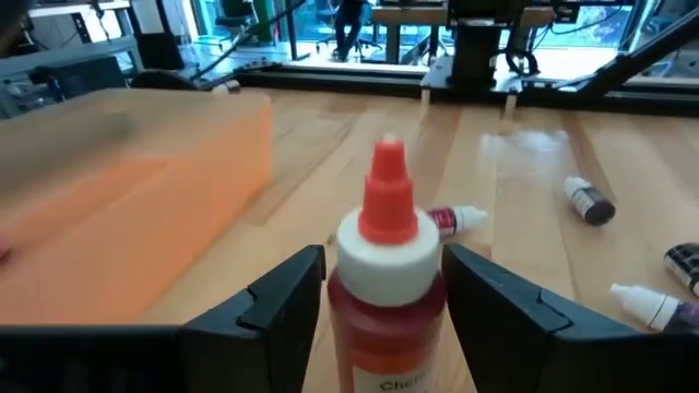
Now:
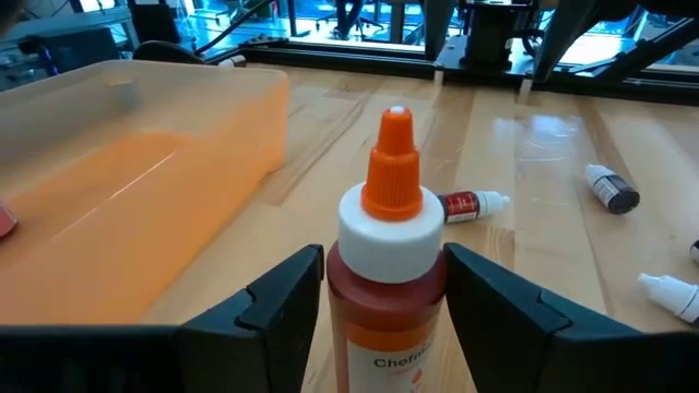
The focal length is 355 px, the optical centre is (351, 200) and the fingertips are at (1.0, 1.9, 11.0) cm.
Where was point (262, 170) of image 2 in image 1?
[248, 192]
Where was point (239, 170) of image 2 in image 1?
[224, 193]
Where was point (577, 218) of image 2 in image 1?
[555, 231]
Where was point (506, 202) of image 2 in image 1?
[483, 217]
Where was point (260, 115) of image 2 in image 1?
[245, 139]
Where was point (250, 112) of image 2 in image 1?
[234, 137]
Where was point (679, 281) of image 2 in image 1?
[650, 291]
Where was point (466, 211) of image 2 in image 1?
[443, 226]
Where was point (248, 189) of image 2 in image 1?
[234, 210]
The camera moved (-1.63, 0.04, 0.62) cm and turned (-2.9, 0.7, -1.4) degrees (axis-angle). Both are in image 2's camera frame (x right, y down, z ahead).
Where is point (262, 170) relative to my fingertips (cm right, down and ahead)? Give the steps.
In image 1: (248, 192)
Lens distortion: small
Corrected for the turn = (248, 192) rotated by (2.9, -0.7, 1.4) degrees = (243, 171)
Disparity in x = 243 - 262 = -19 px
Pixels from centre = 243 - 351 = -108 px
Depth = (focal length × move right - pixels from centre × move ahead) / disparity = (355 × (-1.63) - (-108) × 0.62) / (-19) = (-578.65 - (-66.96)) / (-19) = -511.69 / (-19) = 26.9 cm
Right of the camera = (x - centre x) × depth / focal length = (262 - 351) × 26.9 / 355 = -6.7 cm
Down from the camera = (y - centre y) × depth / focal length = (170 - 200) × 26.9 / 355 = -2.3 cm
Offset = (right, down, depth) - fingertips = (-6.7, -2.3, 26.9) - (1.0, 1.9, 11.0) = (-7.7, -4.2, 15.9) cm
Between the fingers? no
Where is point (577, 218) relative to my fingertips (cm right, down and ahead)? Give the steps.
In image 1: (555, 231)
Lens distortion: small
Corrected for the turn = (555, 231) rotated by (2.9, -0.7, 1.4) degrees = (548, 218)
Disparity in x = 548 - 577 = -29 px
Pixels from centre = 548 - 351 = 197 px
Depth = (focal length × move right - pixels from centre × move ahead) / disparity = (355 × (-1.63) - 197 × 0.62) / (-29) = (-578.65 - 122.14) / (-29) = -700.79 / (-29) = 24.2 cm
Right of the camera = (x - centre x) × depth / focal length = (577 - 351) × 24.2 / 355 = 15.4 cm
Down from the camera = (y - centre y) × depth / focal length = (218 - 200) × 24.2 / 355 = 1.2 cm
Offset = (right, down, depth) - fingertips = (15.4, 1.2, 24.2) - (1.0, 1.9, 11.0) = (14.4, -0.7, 13.2) cm
Between the fingers? no
